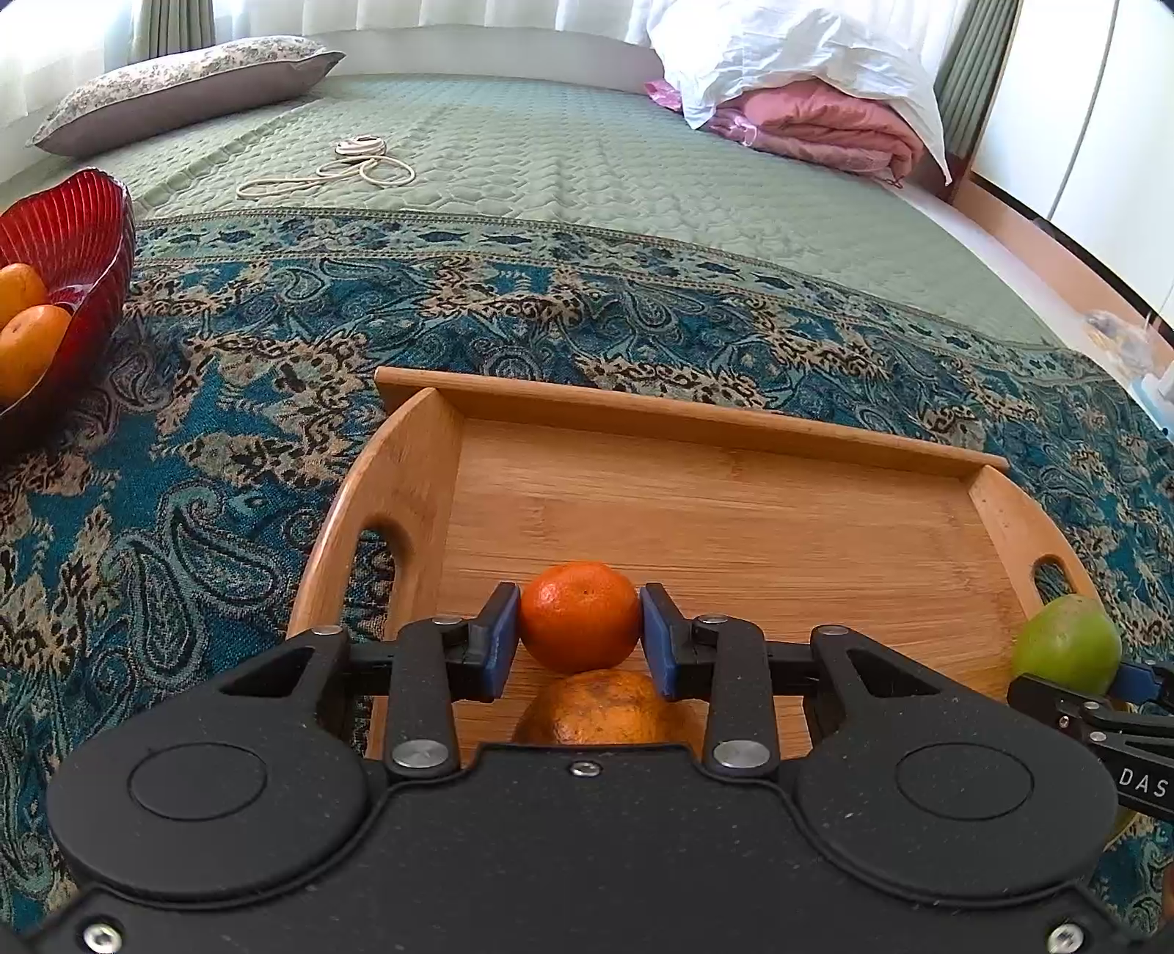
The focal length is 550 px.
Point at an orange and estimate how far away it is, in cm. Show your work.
Position in the image: (580, 610)
Edges: (571, 563), (587, 670)
Span in the image = sqrt((587 - 571)**2 + (670 - 563)**2) = 108 px
Physical span ~ 2.8 cm
Depth = focal length * physical span / span in the image = 550 * 2.8 / 108 = 14.3 cm
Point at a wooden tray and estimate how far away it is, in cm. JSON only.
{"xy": [789, 525], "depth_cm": 23.3}
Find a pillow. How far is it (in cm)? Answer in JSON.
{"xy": [719, 51], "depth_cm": 88.3}
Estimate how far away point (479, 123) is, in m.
0.719
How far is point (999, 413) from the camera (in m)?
0.378
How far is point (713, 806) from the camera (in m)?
0.051
